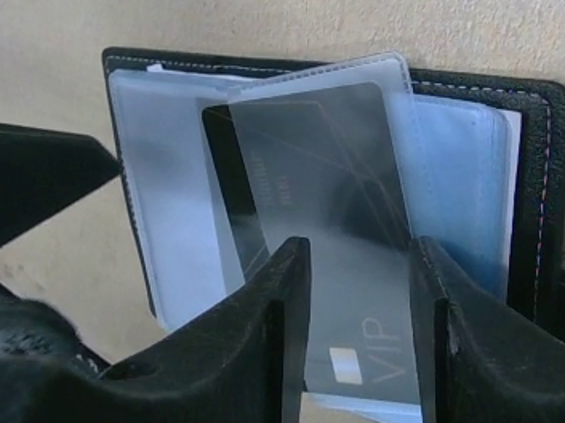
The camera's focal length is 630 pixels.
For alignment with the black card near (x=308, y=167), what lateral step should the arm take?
Measured left/right from the fingertips, the black card sits 13 millimeters left.
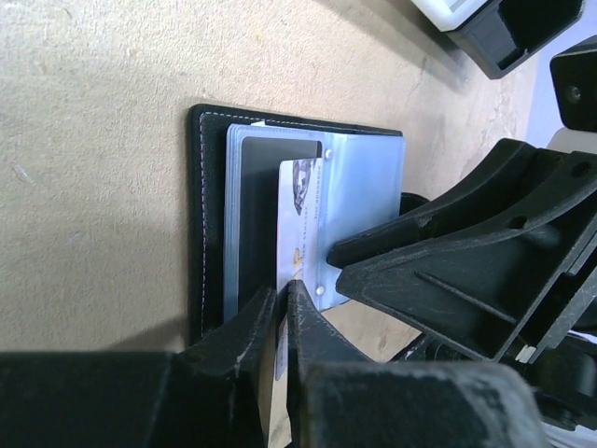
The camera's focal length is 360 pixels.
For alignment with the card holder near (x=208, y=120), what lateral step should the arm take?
Measured left/right from the fingertips, the card holder near (x=208, y=120) sits 24 millimeters left.
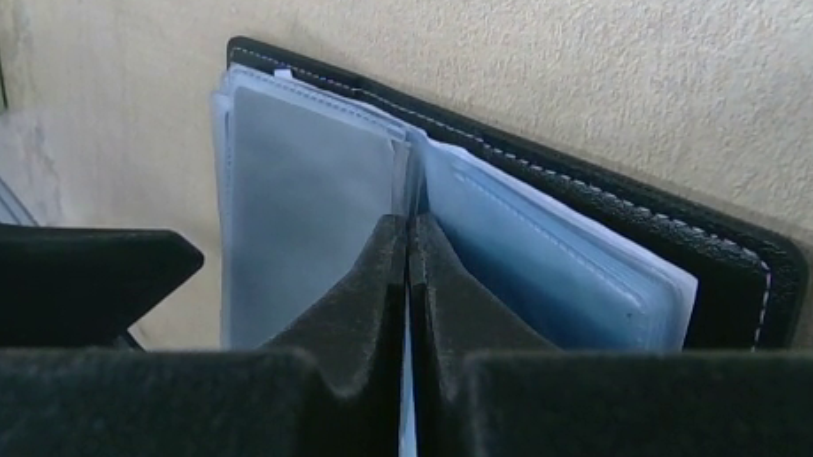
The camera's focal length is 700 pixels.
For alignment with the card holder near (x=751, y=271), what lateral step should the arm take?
Measured left/right from the fingertips, the card holder near (x=751, y=271) sits 48 millimeters right.
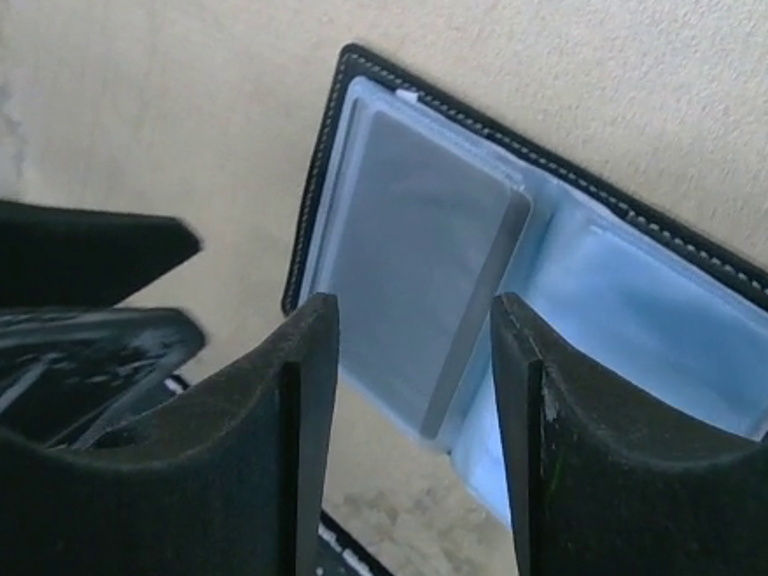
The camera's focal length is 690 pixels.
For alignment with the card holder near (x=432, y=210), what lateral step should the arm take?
Measured left/right from the fingertips, the card holder near (x=432, y=210) sits 5 millimeters right.
